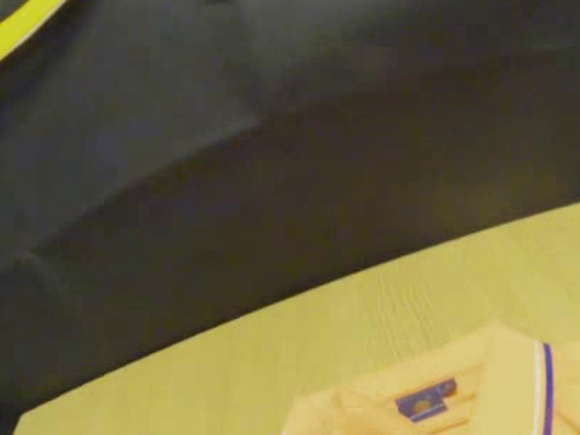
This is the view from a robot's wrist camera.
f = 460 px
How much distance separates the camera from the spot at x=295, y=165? 45 cm
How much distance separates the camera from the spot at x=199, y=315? 50 cm
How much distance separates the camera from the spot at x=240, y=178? 46 cm
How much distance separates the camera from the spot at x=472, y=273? 38 cm
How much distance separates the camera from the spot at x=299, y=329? 41 cm
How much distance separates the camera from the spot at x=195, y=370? 42 cm
